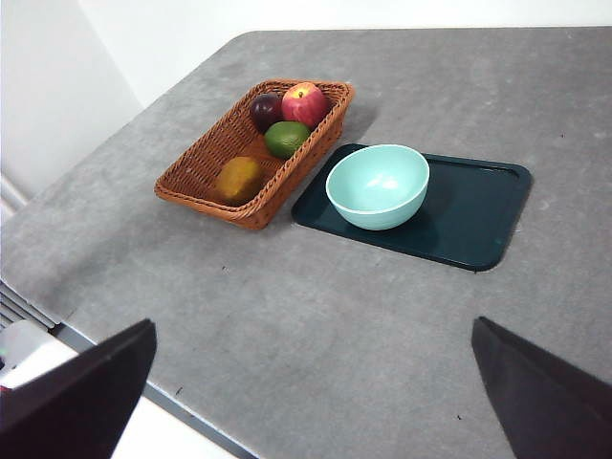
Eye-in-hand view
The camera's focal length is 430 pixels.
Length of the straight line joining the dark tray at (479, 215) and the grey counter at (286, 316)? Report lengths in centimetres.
24.5

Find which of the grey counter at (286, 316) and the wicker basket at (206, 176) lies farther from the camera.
wicker basket

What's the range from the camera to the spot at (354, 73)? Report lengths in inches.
31.3

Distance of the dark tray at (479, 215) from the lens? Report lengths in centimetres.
49.0

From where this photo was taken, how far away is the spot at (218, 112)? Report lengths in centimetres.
83.5

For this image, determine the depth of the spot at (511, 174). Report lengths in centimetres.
51.9

